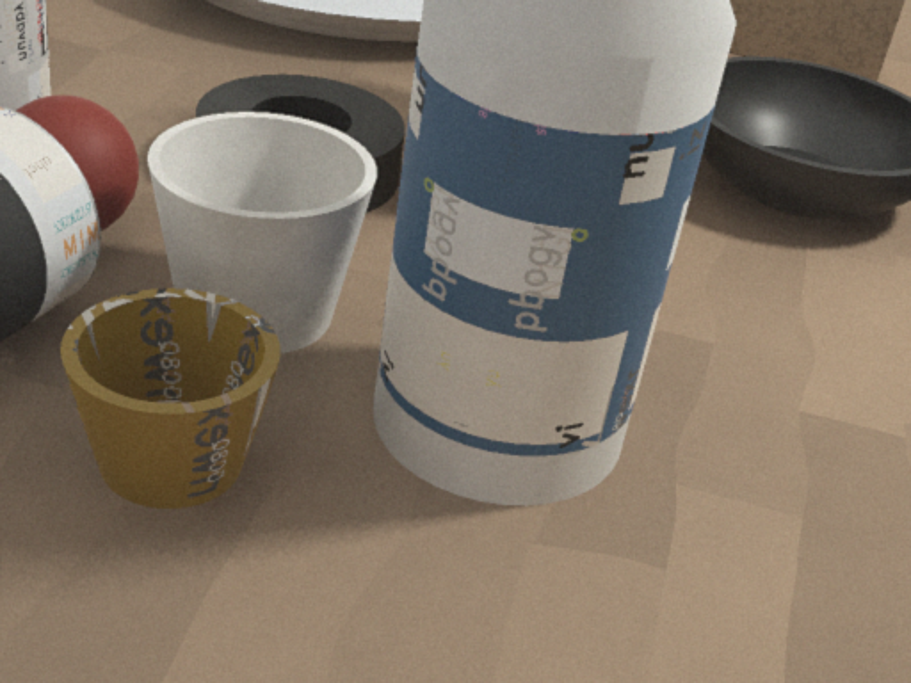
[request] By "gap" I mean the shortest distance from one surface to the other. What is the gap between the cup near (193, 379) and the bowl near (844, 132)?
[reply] 19.2 cm
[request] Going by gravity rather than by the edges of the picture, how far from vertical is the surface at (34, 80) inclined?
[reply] 0 degrees
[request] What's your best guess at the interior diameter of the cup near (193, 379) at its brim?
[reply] 3.9 cm
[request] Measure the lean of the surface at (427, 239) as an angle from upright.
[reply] 0 degrees
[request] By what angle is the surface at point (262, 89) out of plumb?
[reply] 89 degrees
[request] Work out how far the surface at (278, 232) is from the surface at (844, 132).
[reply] 26.0 cm
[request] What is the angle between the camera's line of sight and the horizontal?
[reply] 34 degrees
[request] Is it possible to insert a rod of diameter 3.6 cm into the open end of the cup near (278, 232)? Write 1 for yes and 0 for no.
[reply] 1
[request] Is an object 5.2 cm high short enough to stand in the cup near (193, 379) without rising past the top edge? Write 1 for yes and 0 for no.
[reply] 0
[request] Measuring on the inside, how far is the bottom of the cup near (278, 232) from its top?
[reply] 4.3 cm
